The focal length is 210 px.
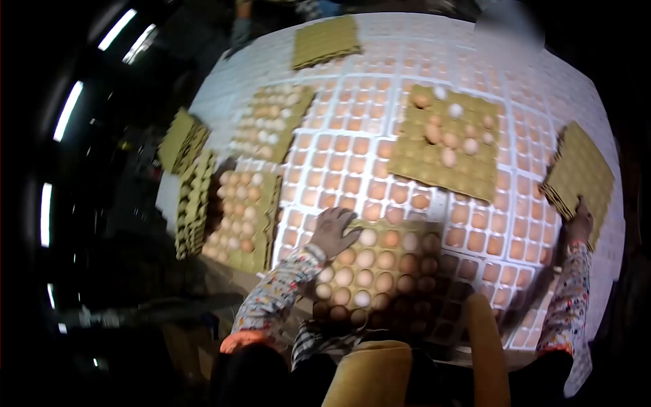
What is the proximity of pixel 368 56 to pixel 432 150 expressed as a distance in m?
0.449

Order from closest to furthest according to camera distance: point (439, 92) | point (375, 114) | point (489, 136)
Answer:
point (489, 136)
point (439, 92)
point (375, 114)

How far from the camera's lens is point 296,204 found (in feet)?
1.937

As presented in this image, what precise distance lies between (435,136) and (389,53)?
0.411 m

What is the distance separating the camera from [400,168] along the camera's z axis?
1.597 feet

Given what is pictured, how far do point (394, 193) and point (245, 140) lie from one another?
529mm

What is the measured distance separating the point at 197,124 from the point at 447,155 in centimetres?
99.1

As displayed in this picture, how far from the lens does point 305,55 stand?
0.632 meters

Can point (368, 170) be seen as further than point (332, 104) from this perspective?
No

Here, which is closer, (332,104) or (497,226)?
(497,226)

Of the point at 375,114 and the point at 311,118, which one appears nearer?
the point at 375,114

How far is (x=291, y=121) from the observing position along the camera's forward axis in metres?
0.612

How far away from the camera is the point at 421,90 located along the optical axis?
48.6cm

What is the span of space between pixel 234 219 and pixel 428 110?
0.616 metres

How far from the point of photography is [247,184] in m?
0.558

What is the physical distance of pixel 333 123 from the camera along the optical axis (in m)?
0.597

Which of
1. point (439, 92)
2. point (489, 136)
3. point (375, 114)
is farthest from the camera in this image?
point (375, 114)

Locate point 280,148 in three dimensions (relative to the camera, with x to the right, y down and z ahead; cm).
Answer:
(-18.6, -18.1, 61.1)

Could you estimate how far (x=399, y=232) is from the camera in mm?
450

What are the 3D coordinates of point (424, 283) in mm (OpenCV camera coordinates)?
(185, 168, 412)

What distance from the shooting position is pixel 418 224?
453 mm

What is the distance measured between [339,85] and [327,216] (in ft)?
1.477

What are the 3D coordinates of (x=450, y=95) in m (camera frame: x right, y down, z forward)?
(0.302, -0.304, 0.454)
